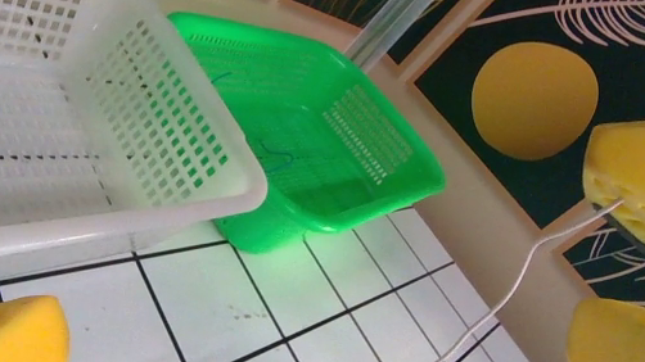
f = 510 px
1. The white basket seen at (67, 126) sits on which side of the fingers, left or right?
left
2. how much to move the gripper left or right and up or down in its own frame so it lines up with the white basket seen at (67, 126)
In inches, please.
left 8.1, down 4.2
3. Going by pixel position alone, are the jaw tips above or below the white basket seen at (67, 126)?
below
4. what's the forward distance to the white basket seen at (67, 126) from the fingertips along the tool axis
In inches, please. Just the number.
12.4
